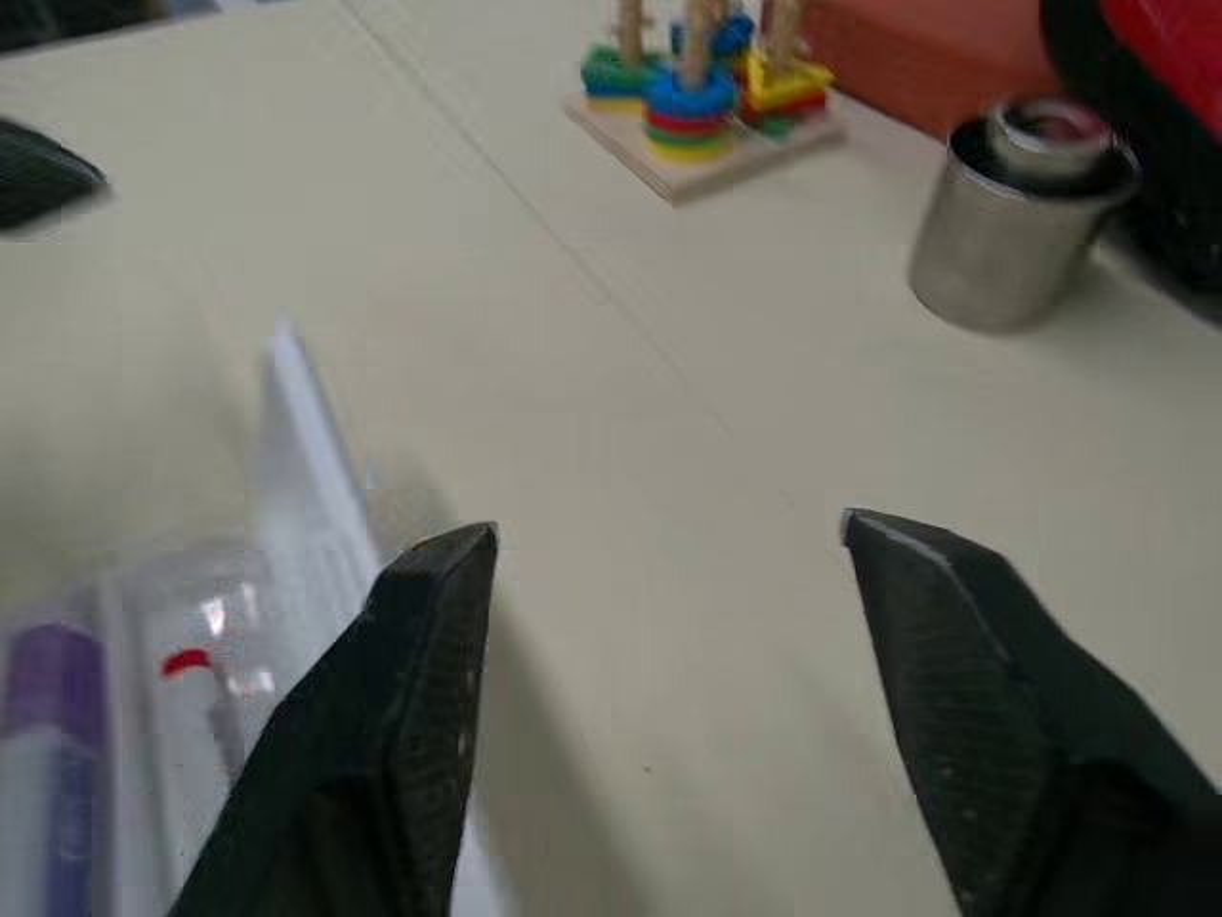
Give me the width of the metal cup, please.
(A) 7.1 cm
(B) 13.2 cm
A
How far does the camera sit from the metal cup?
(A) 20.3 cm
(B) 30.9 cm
B
